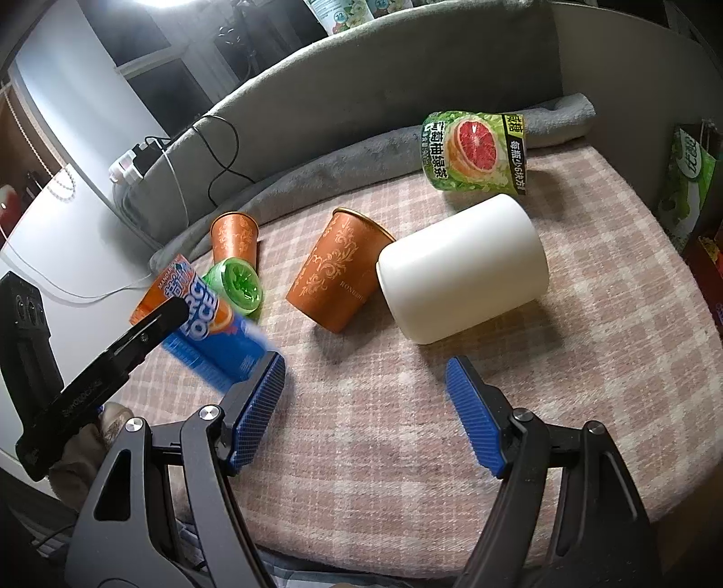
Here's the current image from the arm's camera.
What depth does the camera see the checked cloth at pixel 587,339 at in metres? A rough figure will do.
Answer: 0.14 m
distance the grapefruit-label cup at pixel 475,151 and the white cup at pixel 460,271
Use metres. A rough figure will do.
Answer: 0.13 m
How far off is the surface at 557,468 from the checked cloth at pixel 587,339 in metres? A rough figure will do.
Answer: 0.09 m
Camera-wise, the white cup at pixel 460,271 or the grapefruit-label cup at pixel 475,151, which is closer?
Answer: the white cup
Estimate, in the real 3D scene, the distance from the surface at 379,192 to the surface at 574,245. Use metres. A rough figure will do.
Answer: 0.23 m
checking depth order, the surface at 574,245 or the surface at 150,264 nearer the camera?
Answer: the surface at 574,245
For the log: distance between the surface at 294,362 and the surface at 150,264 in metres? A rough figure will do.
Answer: 0.50 m
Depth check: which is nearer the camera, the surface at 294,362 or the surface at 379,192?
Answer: the surface at 294,362
